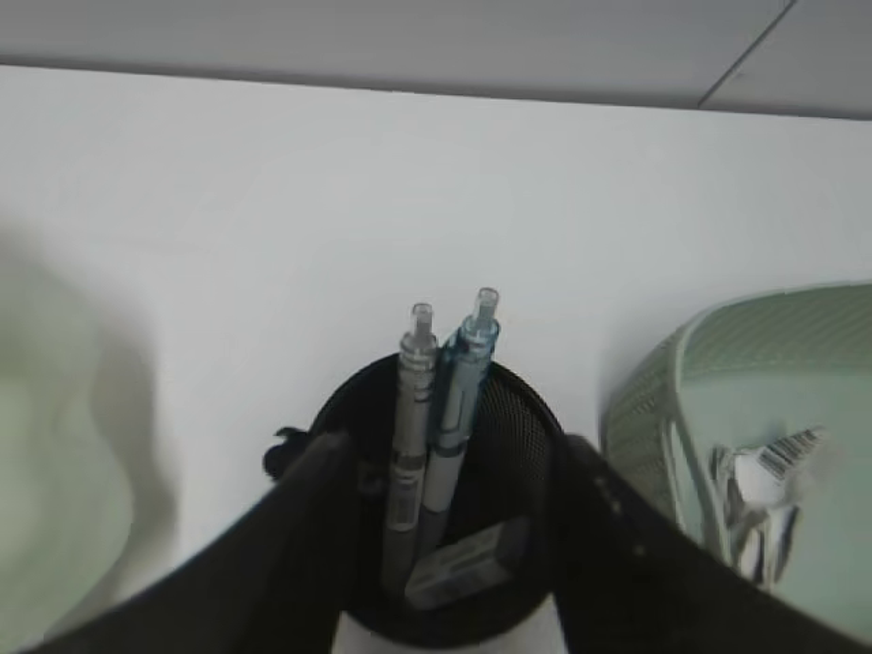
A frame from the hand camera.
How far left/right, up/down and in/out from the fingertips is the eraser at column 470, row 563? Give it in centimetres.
right: 1, down: 7, forward: 6

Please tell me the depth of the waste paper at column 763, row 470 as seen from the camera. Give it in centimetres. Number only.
32

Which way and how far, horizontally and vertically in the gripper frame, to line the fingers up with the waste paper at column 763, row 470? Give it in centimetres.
right: 15, down: 11

